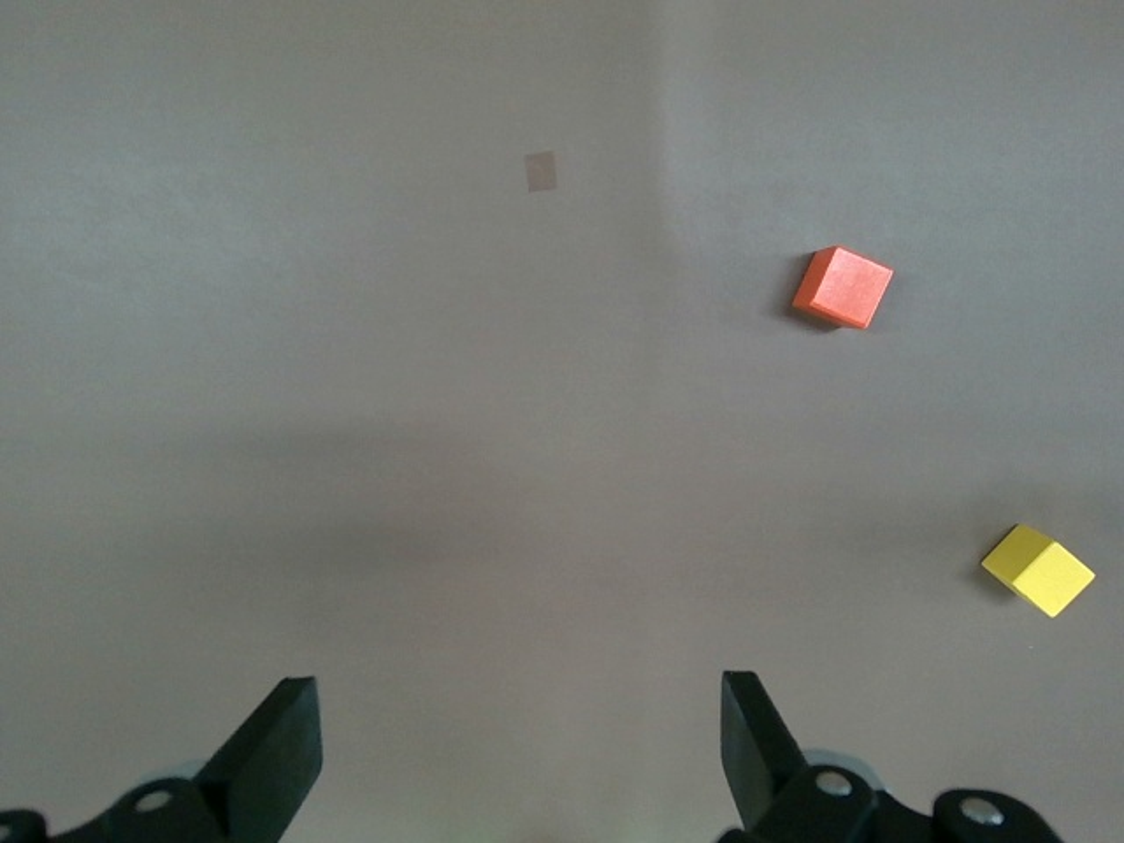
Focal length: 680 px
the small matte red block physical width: 0.06 m.
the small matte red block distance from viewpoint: 0.52 m.
